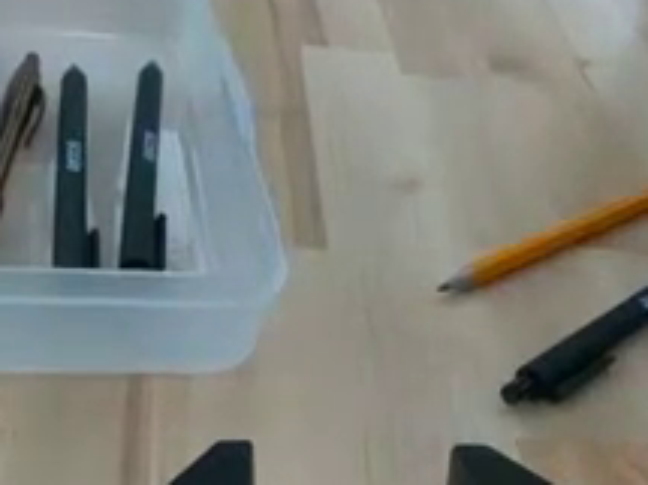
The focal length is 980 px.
Q: depth from camera for the spot at pixel column 263, row 393
[centimetres] Just the number.
A: 27.7
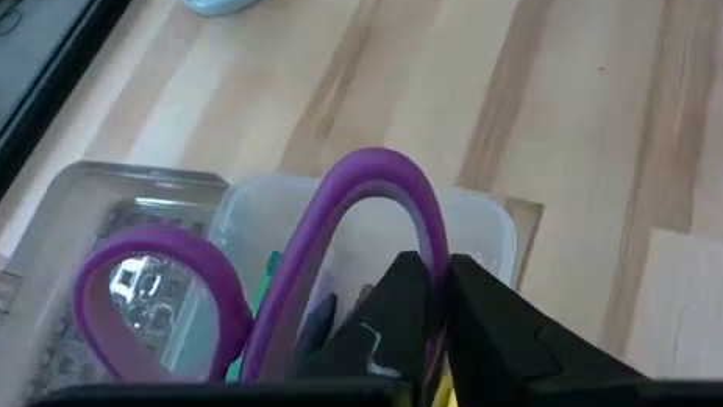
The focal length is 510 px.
Q: depth from camera for the spot at pixel column 317, row 105
[centimetres] Just the number.
A: 29.5
